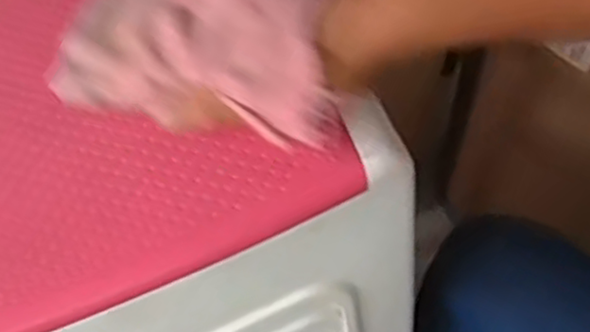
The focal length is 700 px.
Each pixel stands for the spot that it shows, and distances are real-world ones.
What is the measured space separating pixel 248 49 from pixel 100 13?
0.104m

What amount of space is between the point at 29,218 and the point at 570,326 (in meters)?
0.385

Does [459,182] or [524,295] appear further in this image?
[459,182]

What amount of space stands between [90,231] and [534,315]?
0.342 m

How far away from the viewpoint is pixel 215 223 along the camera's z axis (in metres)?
0.332

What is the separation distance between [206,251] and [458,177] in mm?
803

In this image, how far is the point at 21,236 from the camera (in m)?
0.326

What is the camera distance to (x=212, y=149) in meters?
0.359

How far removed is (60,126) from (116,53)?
5.0 cm

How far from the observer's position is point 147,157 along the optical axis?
0.358m

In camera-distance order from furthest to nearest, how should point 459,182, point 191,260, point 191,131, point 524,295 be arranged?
point 459,182 → point 524,295 → point 191,131 → point 191,260

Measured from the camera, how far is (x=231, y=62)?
1.127 ft

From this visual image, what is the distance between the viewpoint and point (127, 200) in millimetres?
341

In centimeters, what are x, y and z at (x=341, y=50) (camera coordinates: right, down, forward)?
(2.3, -5.7, 35.0)

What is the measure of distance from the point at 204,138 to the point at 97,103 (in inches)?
2.51

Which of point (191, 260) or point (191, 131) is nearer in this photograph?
point (191, 260)

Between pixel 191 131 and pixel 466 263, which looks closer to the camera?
pixel 191 131

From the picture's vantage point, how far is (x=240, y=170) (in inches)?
13.78

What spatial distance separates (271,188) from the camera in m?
0.343

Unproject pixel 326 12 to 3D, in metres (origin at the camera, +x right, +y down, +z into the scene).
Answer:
(0.015, -0.076, 0.353)

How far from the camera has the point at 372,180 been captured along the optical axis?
13.92 inches

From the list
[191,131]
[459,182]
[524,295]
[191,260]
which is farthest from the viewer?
[459,182]

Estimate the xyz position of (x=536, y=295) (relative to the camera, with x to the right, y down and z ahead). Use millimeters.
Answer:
(179, 97, 530)
